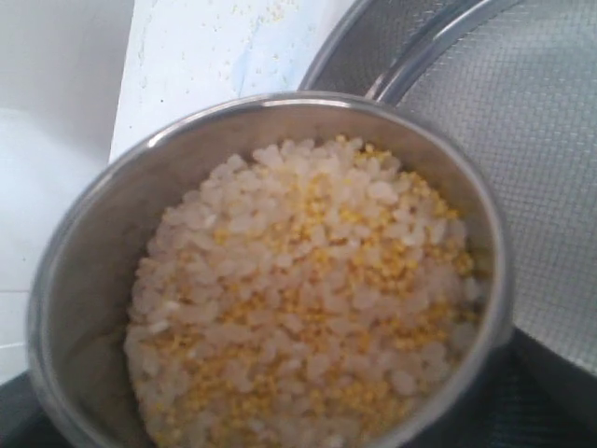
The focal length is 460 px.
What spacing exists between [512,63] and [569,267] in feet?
0.268

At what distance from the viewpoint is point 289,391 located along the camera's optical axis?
7.3 cm

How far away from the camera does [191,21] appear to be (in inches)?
13.64

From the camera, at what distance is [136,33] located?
409 mm

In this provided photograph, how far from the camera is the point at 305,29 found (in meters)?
0.263

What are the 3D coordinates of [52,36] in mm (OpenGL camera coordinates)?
(-218, 149, -415)

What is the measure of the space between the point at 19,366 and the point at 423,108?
445mm

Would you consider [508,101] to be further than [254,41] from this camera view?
No

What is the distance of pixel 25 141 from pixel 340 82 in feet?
1.113

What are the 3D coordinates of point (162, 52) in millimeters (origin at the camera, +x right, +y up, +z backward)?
(-108, 121, -372)

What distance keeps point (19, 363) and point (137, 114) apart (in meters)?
0.266

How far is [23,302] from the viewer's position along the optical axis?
43.6 centimetres

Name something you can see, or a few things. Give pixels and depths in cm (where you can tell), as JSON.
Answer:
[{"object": "small steel cup", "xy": [85, 243]}, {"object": "grains", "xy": [308, 299], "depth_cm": 8.6}]

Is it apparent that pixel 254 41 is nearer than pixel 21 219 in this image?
Yes

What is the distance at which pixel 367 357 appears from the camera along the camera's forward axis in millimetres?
78

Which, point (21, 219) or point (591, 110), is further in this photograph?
point (21, 219)

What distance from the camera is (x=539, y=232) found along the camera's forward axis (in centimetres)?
17.1

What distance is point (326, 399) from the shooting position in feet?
0.234
